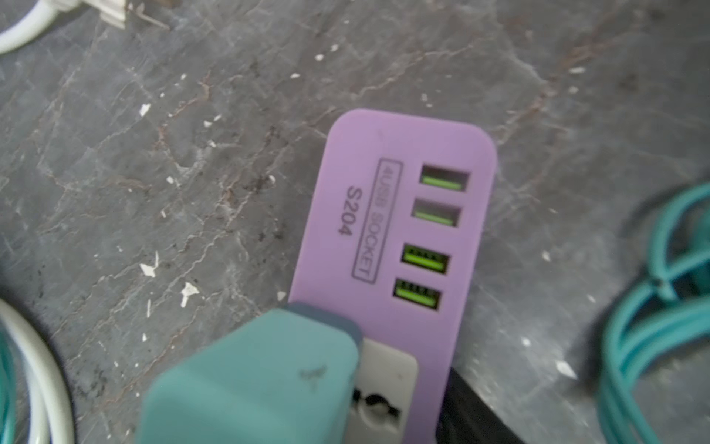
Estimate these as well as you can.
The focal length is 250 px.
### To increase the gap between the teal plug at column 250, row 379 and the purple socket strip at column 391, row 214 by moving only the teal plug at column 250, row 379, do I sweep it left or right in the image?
Left

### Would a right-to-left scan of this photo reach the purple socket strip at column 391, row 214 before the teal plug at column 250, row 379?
Yes

